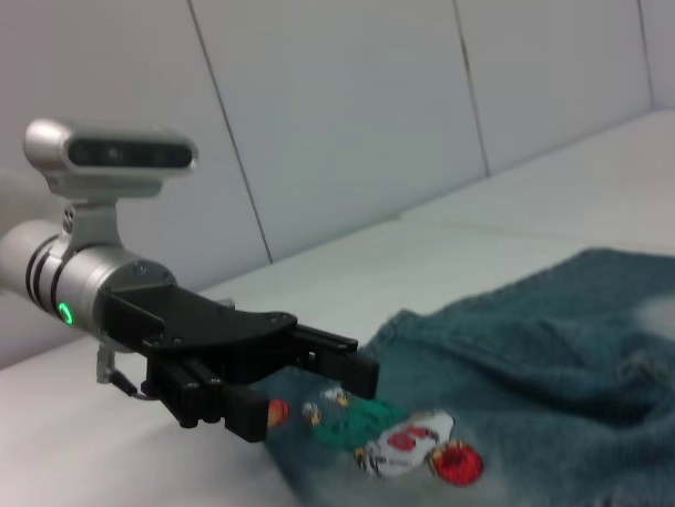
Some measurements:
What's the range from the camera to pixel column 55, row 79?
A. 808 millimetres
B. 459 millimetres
A.
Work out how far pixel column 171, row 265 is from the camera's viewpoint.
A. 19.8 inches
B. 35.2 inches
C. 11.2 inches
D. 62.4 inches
B.
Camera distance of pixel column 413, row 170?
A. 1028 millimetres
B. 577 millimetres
A.
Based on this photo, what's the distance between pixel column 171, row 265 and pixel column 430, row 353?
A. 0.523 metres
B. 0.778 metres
A.
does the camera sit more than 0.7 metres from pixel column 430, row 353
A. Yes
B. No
B.
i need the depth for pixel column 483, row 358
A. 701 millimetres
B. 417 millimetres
B.
